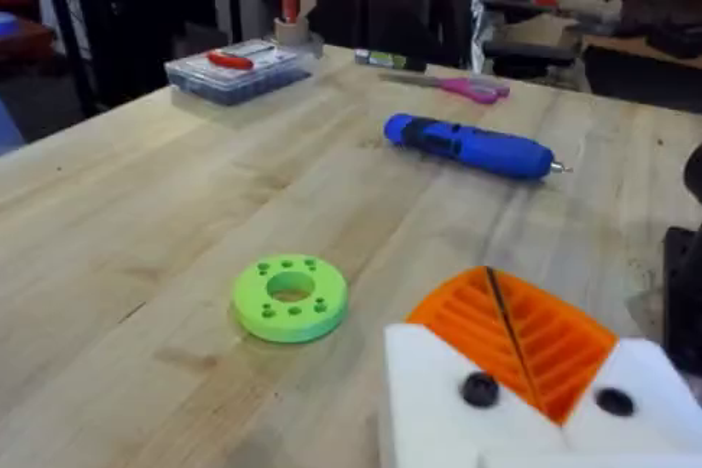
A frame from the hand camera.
- need width of the bright green disc at pixel [289, 288]
- 3.4 in
